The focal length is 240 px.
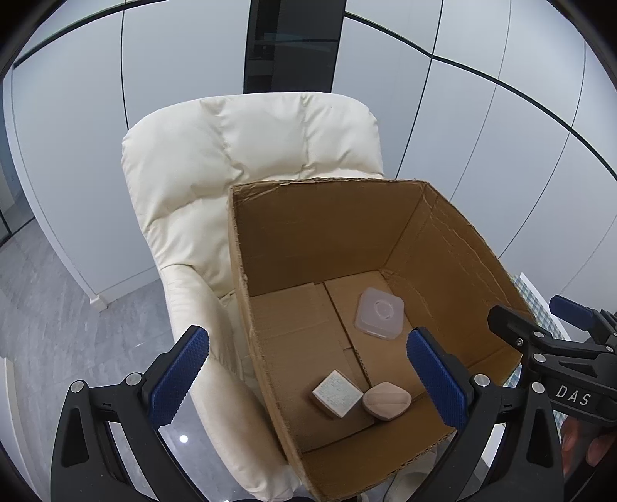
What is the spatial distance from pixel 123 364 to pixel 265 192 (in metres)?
0.829

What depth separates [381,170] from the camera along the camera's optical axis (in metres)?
0.470

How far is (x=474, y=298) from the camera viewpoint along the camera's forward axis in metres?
0.269

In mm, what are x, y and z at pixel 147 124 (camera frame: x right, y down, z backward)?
(-234, -198, -245)

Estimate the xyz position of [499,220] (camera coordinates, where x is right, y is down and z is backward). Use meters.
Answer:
(1.088, -0.227, -0.993)

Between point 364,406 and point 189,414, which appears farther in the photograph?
point 189,414

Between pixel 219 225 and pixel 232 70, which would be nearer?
pixel 219 225

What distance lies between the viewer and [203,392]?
7.20 inches

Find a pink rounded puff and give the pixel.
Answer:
(386, 401)

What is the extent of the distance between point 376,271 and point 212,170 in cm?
35.7

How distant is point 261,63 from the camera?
0.538 metres

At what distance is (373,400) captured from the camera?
0.895 feet

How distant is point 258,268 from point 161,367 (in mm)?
265

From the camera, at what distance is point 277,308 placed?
1.231 ft

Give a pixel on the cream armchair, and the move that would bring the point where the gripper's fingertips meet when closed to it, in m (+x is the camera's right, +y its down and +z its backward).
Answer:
[247, 155], offset (-0.101, -0.213, -0.234)

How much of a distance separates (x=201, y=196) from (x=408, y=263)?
364mm

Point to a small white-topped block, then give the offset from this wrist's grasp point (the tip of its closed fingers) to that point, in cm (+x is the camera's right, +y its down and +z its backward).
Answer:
(338, 393), offset (3.8, 12.5, -12.1)

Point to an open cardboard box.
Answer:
(270, 379)

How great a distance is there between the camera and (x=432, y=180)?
4.213 feet

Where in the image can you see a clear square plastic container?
(380, 313)

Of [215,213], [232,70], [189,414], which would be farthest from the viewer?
[189,414]

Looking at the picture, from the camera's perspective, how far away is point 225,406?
181 mm
